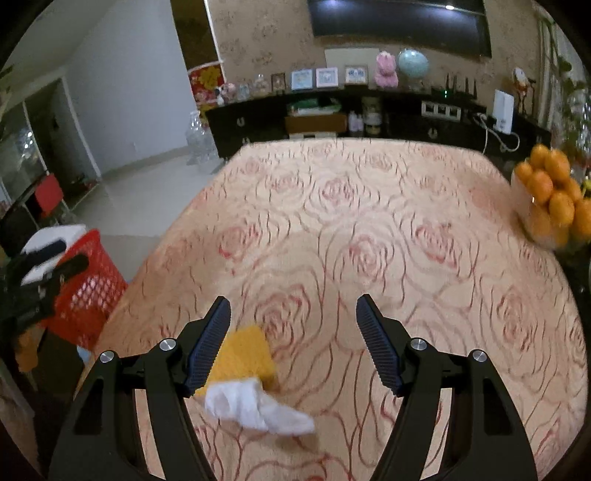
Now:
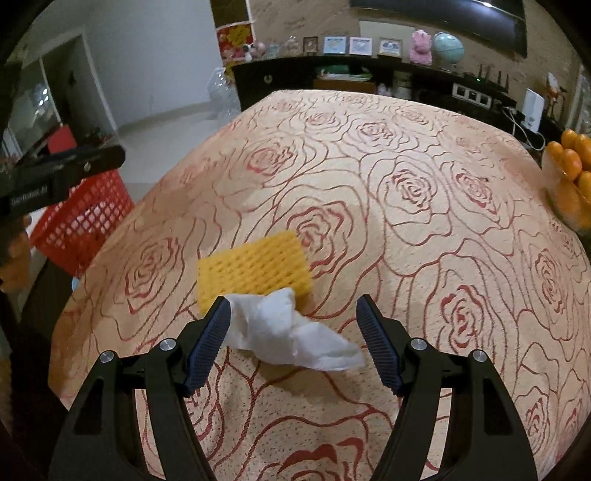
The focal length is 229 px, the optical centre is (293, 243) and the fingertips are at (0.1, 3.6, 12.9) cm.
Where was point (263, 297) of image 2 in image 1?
[238, 383]
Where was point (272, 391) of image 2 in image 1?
[253, 445]
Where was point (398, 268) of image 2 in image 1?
[348, 345]
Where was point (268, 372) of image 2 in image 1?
[248, 433]
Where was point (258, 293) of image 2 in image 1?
[233, 380]
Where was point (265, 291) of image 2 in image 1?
[237, 378]
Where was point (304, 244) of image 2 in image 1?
[268, 332]
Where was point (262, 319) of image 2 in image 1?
[236, 401]
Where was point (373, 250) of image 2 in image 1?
[328, 330]
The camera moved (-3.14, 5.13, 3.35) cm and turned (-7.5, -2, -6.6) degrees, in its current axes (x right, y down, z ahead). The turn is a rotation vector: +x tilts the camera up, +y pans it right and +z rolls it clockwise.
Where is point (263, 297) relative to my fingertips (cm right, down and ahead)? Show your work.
Same point in image 1: (238, 383)
Lens distortion: too large to triangulate
Estimated depth ~ 12.4 cm
Right of the camera = (x - centre x) * depth / focal length = (263 - 293) * 12.4 / 229 = -1.6 cm
Down from the camera = (y - centre y) * depth / focal length = (297 - 243) * 12.4 / 229 = 2.9 cm
Offset = (right, down, depth) - fingertips = (-1.6, 2.9, 12.4) - (0.1, 3.6, 12.9) = (-1.7, -0.7, -0.5) cm
If I closed now, would that point be between the fingertips? yes
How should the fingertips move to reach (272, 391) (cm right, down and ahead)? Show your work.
Same point in image 1: (253, 445)
Lens distortion: too large to triangulate
Estimated depth ~ 11.0 cm
Right of the camera ~ -1.2 cm
Down from the camera ~ 8.4 cm
Offset = (right, down, depth) - fingertips = (-1.2, 8.4, 11.0) - (0.1, 3.6, 12.9) = (-1.3, 4.8, -1.9) cm
If I closed now, would that point be between the fingertips? no
